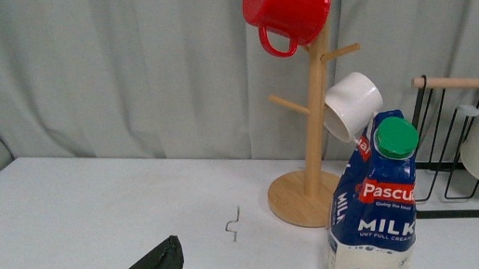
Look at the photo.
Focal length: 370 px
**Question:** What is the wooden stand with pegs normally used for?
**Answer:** Hanging mugs or cups

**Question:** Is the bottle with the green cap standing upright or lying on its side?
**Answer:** The bottle is standing upright.

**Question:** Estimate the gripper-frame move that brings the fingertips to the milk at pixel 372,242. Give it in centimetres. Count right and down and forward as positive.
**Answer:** 5.5, 13.3, 14.7

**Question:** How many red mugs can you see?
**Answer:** One

